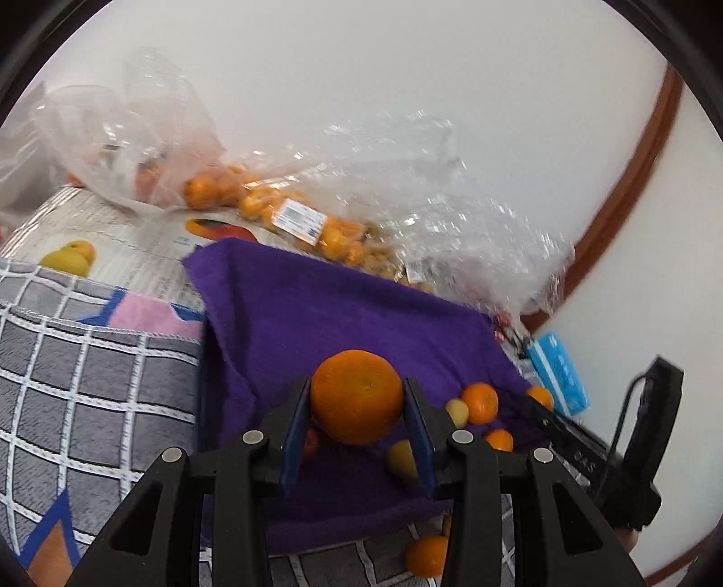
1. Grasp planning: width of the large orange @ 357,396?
About 3.7 cm
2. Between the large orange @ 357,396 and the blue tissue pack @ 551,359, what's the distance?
About 43.6 cm
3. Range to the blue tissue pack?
About 38.3 cm
